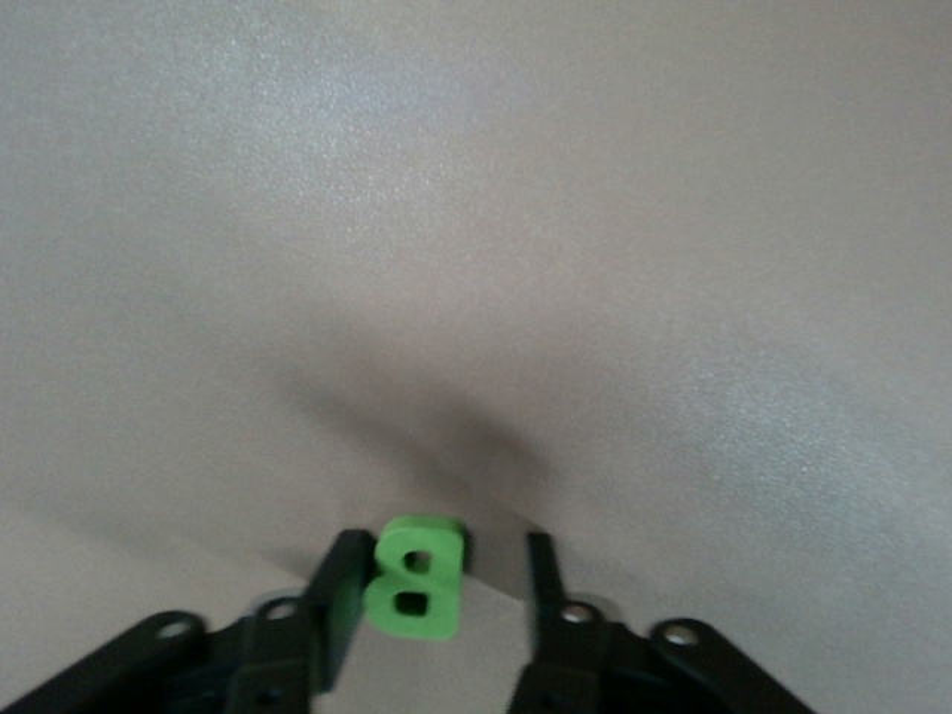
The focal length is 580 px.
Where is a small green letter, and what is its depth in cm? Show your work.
Pixel: (411, 601)
Endpoints: (408, 637), (419, 516)
Apparent span = √((419 - 408)² + (637 - 516)²) = 121 px
Real span ≈ 3.2 cm
Distance from the camera = focal length × real span / apparent span = 580 × 3.2 / 121 = 15.3 cm
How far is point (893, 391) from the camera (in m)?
0.148
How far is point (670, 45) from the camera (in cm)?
13.4
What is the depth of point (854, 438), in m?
0.150
